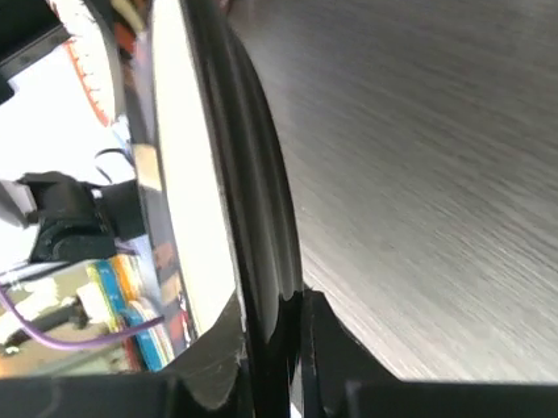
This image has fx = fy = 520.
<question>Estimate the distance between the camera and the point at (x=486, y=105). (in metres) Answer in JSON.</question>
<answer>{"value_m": 0.169}</answer>
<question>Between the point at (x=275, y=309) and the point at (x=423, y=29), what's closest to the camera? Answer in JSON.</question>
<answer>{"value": "point at (x=275, y=309)"}</answer>
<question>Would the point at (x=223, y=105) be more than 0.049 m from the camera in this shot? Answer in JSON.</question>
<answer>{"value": true}</answer>
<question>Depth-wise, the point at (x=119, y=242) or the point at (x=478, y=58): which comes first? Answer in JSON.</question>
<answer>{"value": "point at (x=478, y=58)"}</answer>
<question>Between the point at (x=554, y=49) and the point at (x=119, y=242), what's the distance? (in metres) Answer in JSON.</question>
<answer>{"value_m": 0.476}</answer>
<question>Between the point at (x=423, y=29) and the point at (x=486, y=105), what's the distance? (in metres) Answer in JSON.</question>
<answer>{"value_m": 0.037}</answer>
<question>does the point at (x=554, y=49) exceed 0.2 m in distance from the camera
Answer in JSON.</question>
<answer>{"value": false}</answer>
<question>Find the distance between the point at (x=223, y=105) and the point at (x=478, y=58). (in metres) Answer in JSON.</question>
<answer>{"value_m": 0.105}</answer>
